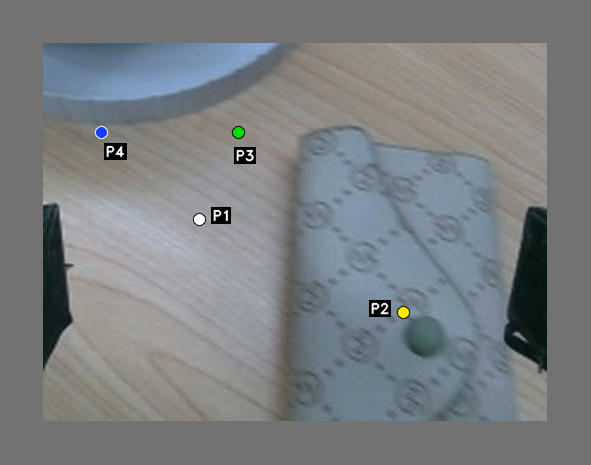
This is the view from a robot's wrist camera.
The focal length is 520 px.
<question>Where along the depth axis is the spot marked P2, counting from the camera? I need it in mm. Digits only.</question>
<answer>147</answer>
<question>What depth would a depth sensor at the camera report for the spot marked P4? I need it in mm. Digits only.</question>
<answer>174</answer>
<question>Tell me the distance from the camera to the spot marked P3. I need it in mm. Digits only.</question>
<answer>183</answer>
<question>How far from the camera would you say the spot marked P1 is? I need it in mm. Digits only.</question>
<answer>171</answer>
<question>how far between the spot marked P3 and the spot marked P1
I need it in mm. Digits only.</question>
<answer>36</answer>
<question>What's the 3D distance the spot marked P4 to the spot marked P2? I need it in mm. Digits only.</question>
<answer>116</answer>
